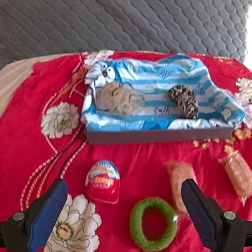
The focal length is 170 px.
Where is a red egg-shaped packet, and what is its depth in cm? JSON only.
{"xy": [103, 181], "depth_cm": 23.7}
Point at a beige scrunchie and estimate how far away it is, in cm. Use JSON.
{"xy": [118, 98], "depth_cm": 33.3}
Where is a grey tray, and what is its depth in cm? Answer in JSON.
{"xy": [156, 136], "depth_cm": 30.9}
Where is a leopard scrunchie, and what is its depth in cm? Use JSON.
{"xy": [184, 101], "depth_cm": 33.1}
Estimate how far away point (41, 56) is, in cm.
58.8
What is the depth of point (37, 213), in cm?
7.2
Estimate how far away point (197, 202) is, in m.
0.09
